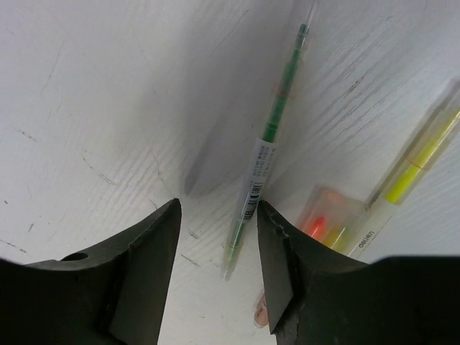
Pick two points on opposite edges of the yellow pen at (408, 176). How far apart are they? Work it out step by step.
Actual size ≈ 1.1 cm
Opposite edges: (396, 167), (416, 183)
Size in the image = √((416 - 396)² + (183 - 167)²) = 26 px
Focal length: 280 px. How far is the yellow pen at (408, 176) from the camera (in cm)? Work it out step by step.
Distance from the camera = focal length × actual size / size in the image = 280 × 1.1 / 26 = 11.8 cm
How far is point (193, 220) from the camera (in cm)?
16.3
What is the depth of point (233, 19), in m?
0.104
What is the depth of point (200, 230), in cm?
16.7
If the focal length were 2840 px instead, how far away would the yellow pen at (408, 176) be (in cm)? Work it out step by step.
Distance from the camera = focal length × actual size / size in the image = 2840 × 1.1 / 26 = 120.2 cm
